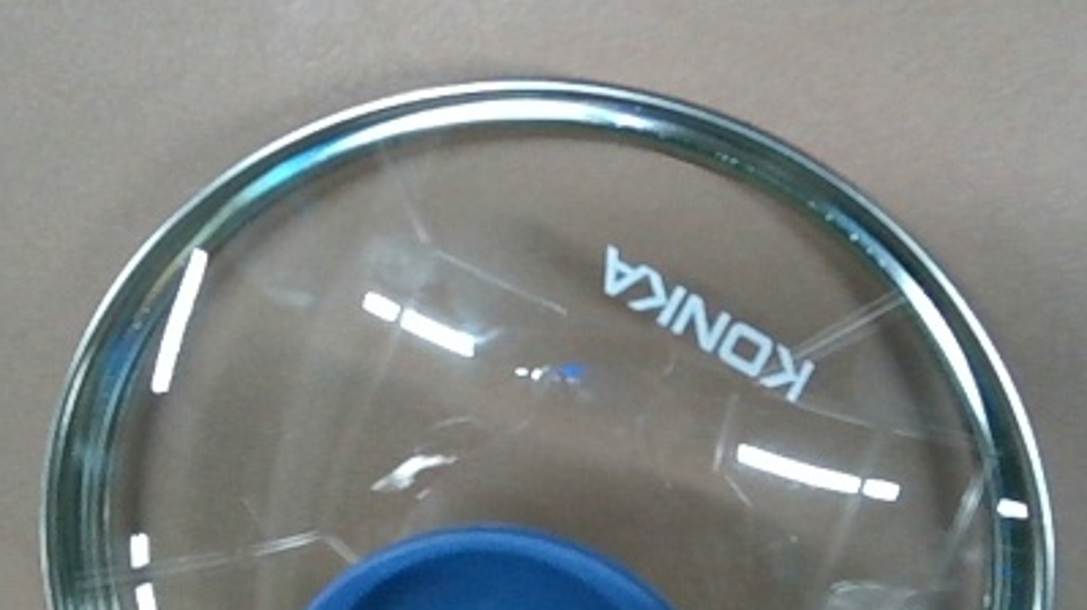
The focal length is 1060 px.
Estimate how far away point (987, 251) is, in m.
0.178
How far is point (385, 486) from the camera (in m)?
0.184
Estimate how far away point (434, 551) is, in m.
0.139
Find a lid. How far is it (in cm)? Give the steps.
Position in the image: (584, 317)
Edges: (67, 394), (1045, 493)
Size in the image = sqrt((1045 - 67)^2 + (493 - 394)^2) = 983 px
Real size: about 16.7 cm
Distance = focal length * real size / size in the image = 1060 * 16.7 / 983 = 18.0 cm
